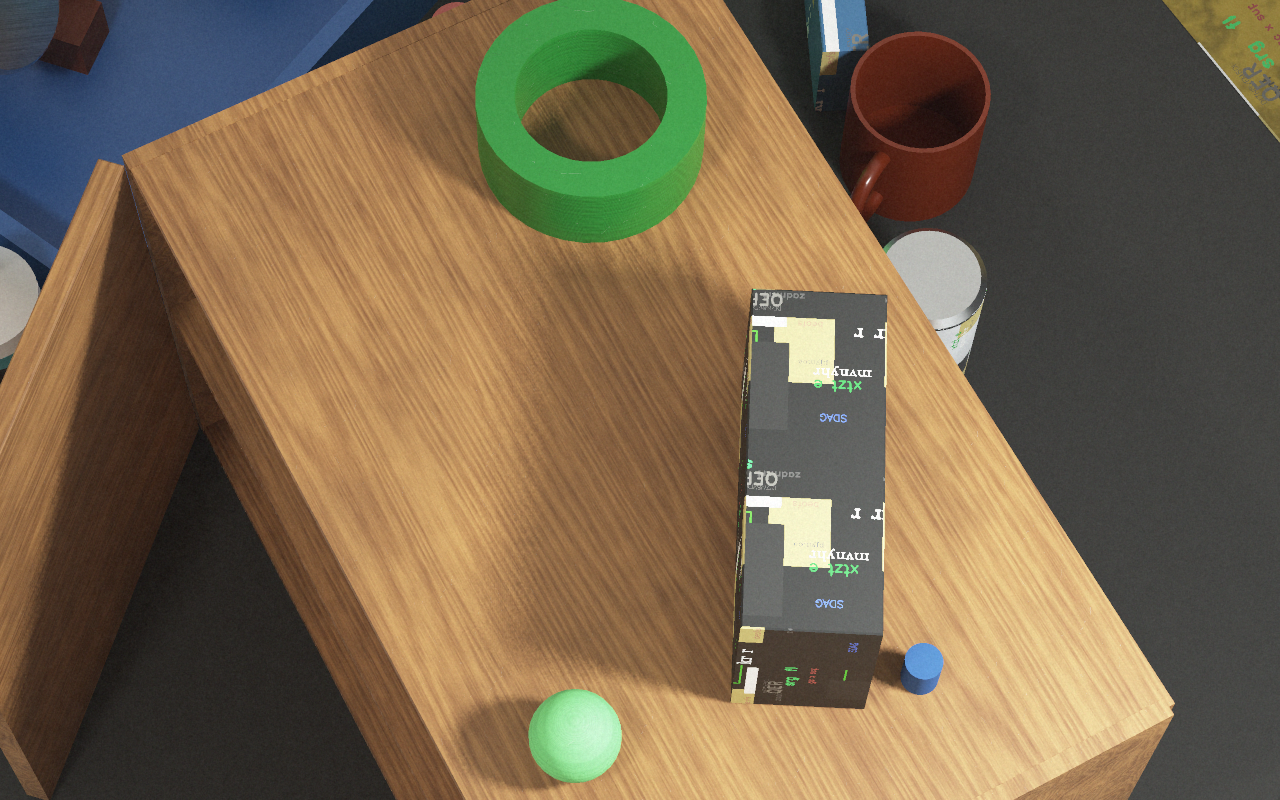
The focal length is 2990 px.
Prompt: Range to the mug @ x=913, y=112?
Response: around 1.91 meters

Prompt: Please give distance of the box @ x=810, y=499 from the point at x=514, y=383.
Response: around 0.20 meters

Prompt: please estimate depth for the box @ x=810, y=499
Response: around 1.33 meters

